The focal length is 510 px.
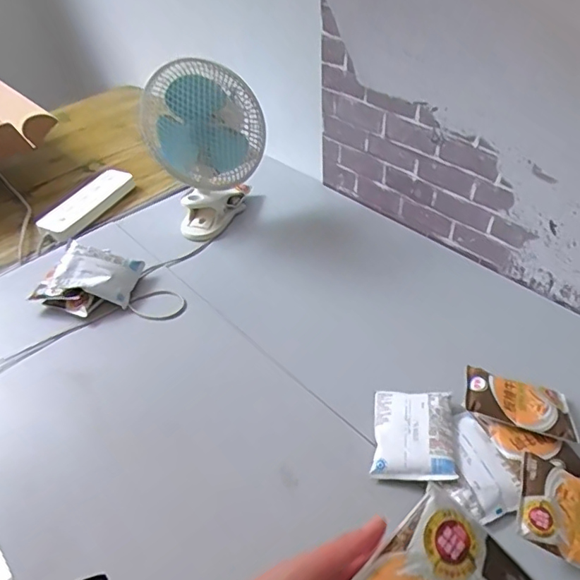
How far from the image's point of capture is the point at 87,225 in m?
1.01

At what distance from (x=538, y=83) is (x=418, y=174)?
26.4 cm

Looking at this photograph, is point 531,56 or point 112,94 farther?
point 112,94

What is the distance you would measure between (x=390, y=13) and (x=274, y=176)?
1.324 ft

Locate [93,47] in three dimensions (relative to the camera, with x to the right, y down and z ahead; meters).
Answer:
(-0.516, -0.637, 1.351)

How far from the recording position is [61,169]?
3.714ft

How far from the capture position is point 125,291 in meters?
0.84

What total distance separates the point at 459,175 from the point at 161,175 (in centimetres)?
63.5

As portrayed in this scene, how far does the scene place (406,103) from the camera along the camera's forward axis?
0.86 meters

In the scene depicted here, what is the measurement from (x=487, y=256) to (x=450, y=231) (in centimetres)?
7.9

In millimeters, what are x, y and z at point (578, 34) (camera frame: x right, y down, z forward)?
(345, -306, 616)

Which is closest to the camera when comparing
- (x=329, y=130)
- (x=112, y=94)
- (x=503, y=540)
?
(x=503, y=540)

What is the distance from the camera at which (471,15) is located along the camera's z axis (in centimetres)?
70.6

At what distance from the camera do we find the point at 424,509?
1.017ft

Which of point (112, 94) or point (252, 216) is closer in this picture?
point (252, 216)

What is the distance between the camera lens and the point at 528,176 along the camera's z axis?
756mm

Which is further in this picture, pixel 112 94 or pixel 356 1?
pixel 112 94

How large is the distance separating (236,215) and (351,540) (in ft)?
2.54

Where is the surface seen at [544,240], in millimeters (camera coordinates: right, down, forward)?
(391, -76, 791)

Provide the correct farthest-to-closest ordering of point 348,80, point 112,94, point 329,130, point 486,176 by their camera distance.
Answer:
point 112,94 > point 329,130 > point 348,80 > point 486,176

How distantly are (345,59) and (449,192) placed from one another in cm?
29.6

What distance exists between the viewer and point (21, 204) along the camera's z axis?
40.96 inches

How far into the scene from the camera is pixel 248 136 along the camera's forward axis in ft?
2.80
